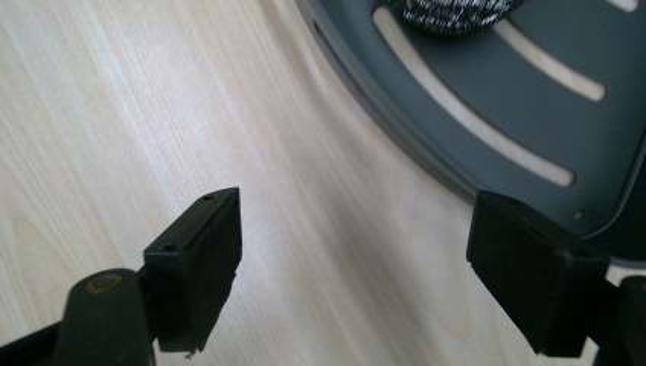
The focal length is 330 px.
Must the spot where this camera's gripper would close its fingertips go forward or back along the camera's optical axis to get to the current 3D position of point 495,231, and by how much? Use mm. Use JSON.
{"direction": "back", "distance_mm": 28}

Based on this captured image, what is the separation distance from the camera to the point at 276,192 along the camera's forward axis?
0.155 meters

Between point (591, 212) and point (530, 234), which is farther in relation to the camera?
point (591, 212)

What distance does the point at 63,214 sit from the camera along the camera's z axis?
15.7 cm

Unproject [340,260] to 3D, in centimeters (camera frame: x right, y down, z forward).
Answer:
(0.8, 3.6, 15.6)

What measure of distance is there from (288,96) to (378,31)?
0.164 feet

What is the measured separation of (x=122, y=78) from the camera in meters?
0.153

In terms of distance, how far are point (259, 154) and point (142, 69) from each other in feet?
0.221

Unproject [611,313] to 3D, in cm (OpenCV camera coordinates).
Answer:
(5.3, 2.4, 6.1)

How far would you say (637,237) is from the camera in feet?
0.461

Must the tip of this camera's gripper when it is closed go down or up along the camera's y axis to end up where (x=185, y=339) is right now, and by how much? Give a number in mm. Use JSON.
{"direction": "down", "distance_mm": 26}

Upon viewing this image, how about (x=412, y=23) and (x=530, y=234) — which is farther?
(x=412, y=23)

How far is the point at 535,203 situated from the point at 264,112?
0.434ft

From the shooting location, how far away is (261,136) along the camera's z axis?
0.153m

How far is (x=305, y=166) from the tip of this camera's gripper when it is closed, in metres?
0.047

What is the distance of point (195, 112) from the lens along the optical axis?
0.503 ft

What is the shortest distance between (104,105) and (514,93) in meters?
0.189

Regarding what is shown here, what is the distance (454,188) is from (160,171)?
13.7 cm

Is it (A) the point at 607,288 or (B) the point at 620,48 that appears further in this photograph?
(B) the point at 620,48

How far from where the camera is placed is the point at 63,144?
155mm

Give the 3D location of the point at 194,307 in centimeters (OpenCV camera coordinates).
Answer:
(-2.6, 2.5, 6.7)

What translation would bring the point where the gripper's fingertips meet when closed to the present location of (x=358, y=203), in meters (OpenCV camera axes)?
(0.008, 0.003, 0.042)

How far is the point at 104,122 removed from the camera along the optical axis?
154 millimetres

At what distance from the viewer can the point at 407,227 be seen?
0.506 feet
